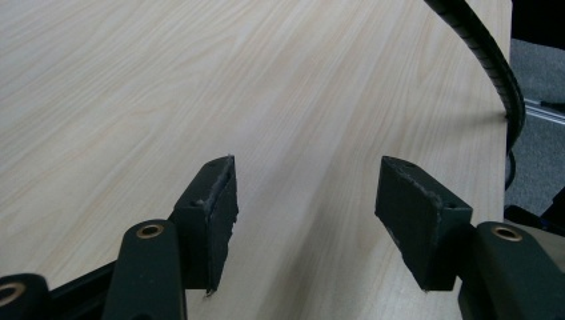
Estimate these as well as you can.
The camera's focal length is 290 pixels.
Of the spot at (320,40) and the spot at (156,131), which is a longer way from the camera?

spot at (320,40)

Less than 22 centimetres from the camera: is that where the spot at (196,292) is? (Y/N)

Y

Between the spot at (108,74) and the spot at (300,283), what's closest to the camera?

spot at (300,283)

Need depth of the spot at (445,255) from the camera. Answer in centimetres.

7.3

how far is the spot at (300,283) from the spot at (320,40) in real life
Answer in centimetres.

21.2

If I drew a straight line from the spot at (108,74) to the spot at (196,292), how long would it be? Answer in centimetres.

19.4

What's the 3D distance the spot at (445,255) to the spot at (259,34)? Answer in centimetres.

25.2

Tell me the distance from the camera to the spot at (259,34). Answer in centimetres.

27.1

